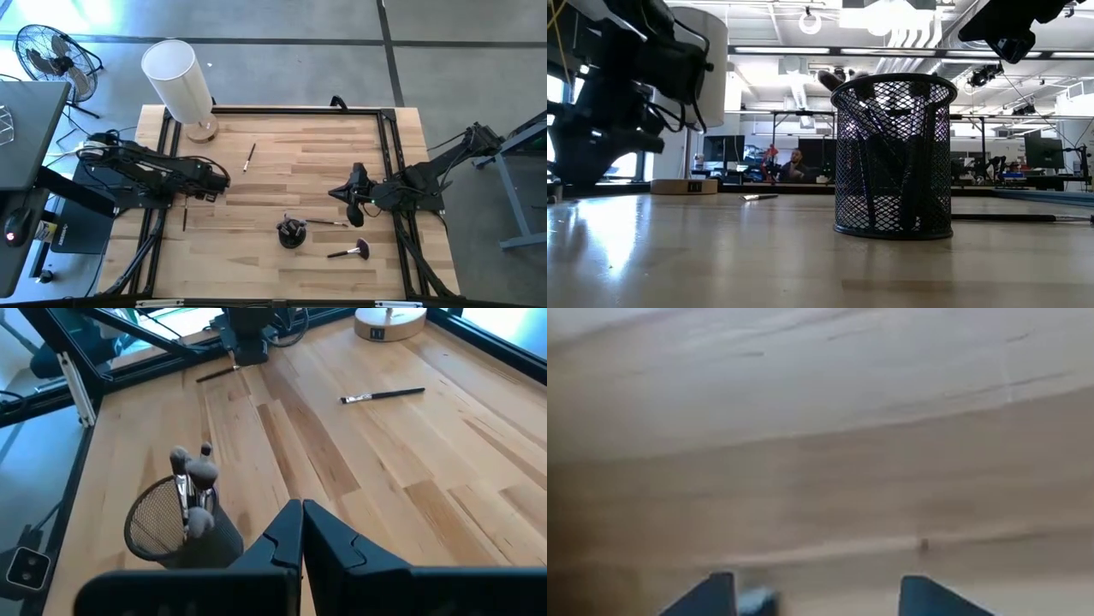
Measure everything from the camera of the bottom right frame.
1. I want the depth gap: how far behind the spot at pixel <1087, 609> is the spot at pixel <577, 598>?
22 millimeters, approximately.
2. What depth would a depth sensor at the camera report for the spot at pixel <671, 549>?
It's 131 millimeters away.
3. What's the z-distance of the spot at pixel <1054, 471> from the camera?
About 111 millimeters from the camera.
